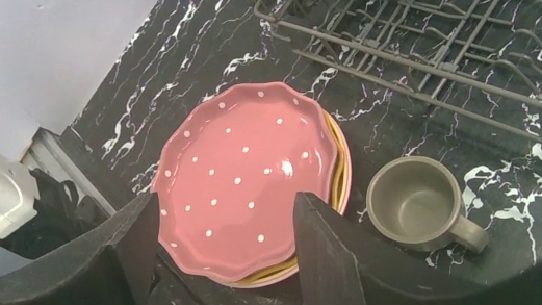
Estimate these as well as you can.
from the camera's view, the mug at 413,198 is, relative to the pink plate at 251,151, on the right.
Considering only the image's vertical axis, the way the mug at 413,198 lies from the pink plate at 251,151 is down.
